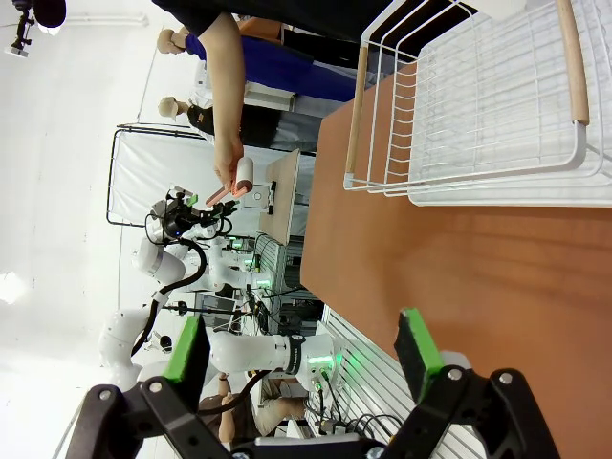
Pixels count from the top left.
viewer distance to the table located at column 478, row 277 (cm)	44.4
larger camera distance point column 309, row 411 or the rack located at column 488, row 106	point column 309, row 411
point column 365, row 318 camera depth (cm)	74.6
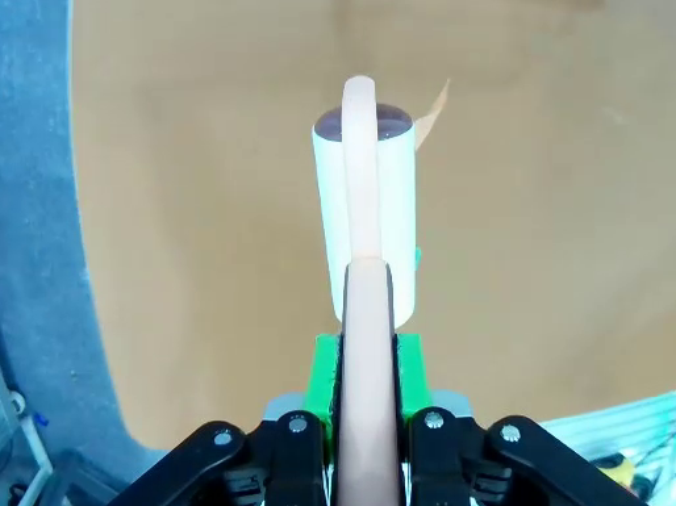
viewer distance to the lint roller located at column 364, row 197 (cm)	16.3
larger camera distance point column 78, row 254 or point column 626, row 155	point column 78, row 254
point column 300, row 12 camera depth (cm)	41.1
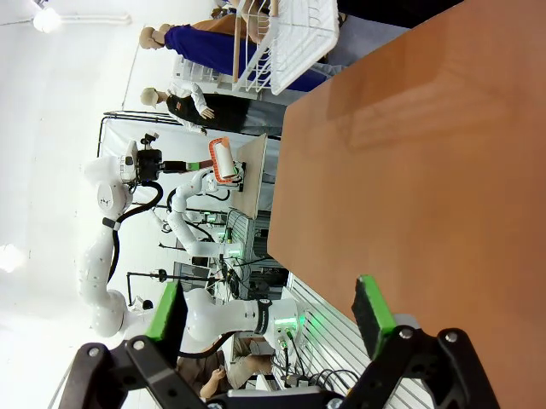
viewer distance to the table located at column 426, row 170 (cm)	45.8
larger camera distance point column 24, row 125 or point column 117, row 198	point column 24, row 125
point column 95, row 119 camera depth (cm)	321.4
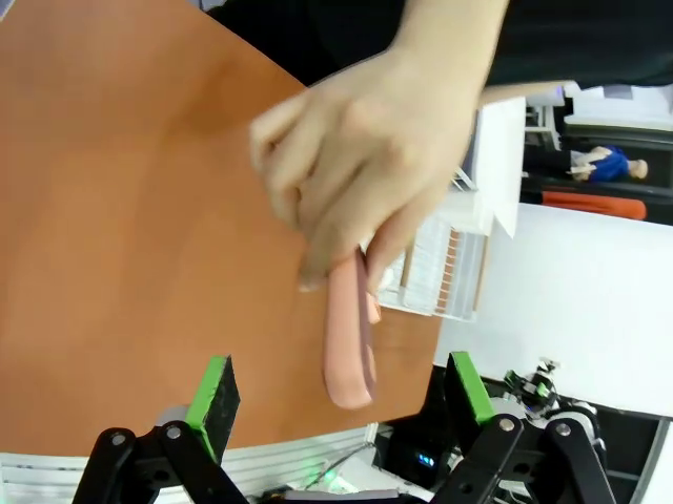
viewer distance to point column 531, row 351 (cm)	150.1
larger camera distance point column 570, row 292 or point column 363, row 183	point column 570, row 292
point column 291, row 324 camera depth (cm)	61.9
